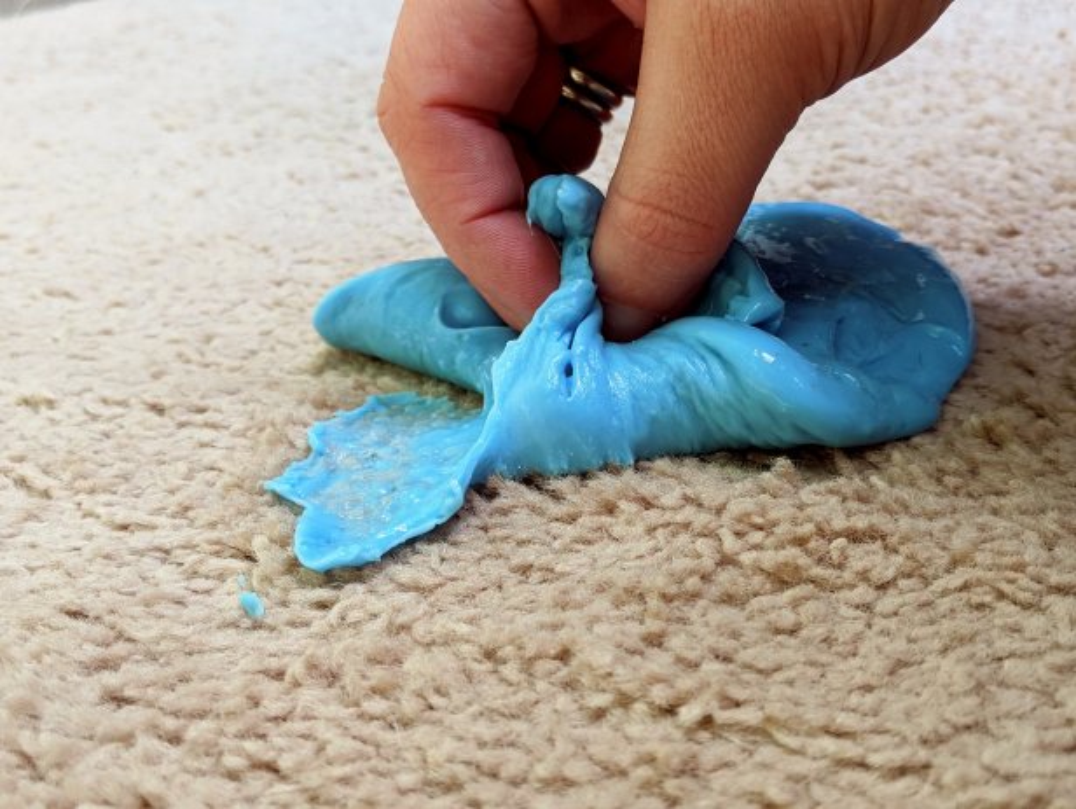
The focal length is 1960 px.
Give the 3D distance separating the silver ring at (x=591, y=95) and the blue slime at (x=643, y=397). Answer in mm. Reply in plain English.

About 73 millimeters apart.

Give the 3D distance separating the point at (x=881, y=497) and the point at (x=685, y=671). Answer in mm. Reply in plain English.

About 44 millimeters apart.

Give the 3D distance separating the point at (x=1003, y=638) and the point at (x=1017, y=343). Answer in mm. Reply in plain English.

About 78 millimeters apart.

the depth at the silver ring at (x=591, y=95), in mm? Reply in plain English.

It's 334 millimeters away.

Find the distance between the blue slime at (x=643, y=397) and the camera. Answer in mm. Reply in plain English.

About 283 millimeters from the camera.

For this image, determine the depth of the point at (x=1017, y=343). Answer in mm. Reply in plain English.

Somewhere near 312 millimeters.

